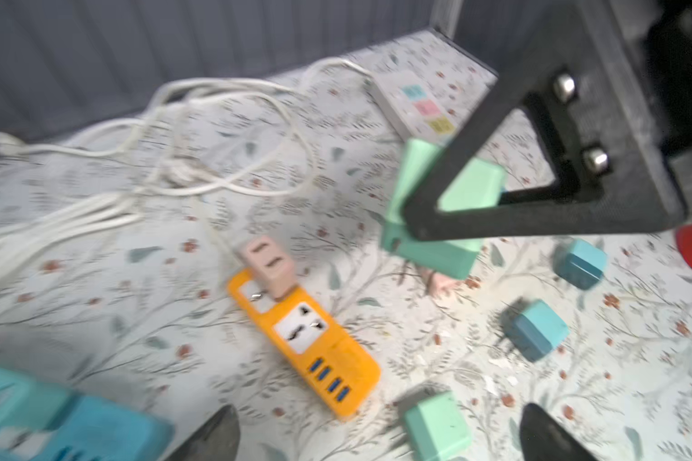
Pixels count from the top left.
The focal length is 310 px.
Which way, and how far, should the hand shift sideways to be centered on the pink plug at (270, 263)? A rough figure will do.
left 9 cm
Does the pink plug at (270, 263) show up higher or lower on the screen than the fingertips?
higher
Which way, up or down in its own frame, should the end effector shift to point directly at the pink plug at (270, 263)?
down
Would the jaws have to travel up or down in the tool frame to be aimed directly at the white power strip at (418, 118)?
up
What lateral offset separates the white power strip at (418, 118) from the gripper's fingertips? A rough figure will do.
right 7 cm
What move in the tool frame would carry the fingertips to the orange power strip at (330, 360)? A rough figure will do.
left 4 cm, down 11 cm and forward 13 cm
